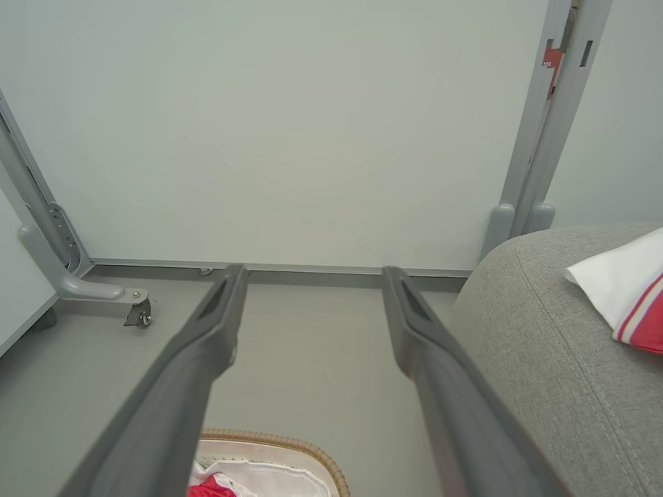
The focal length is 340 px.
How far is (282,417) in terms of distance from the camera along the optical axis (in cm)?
53.3

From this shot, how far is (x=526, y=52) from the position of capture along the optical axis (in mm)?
553

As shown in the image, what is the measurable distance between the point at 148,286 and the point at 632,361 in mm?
916

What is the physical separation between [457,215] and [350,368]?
358mm

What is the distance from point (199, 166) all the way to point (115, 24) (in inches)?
10.38

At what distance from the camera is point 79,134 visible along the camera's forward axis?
67.1 centimetres

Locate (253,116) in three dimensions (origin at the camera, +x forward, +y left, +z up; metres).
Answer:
(0.631, 0.143, 0.240)

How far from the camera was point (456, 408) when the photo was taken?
0.068 metres

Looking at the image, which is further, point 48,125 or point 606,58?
point 48,125

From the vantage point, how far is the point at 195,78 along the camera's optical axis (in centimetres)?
60.5

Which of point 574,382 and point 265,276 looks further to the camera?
point 265,276

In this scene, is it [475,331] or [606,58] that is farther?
[606,58]

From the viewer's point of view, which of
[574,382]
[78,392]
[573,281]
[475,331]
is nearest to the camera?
[574,382]

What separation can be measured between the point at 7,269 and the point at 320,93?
677 millimetres

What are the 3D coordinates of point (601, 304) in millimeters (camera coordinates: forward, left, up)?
(277, -212, -44)

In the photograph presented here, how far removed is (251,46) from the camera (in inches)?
22.59

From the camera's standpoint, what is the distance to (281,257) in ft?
2.582

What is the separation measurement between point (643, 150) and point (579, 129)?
11.7 cm

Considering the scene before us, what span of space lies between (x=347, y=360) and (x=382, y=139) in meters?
0.408

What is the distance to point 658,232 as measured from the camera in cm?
31.8

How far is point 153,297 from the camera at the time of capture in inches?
32.03

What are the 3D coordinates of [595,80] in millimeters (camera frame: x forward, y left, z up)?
(563, -407, 259)

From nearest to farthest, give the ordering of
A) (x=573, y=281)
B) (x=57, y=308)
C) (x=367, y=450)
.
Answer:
(x=573, y=281)
(x=367, y=450)
(x=57, y=308)
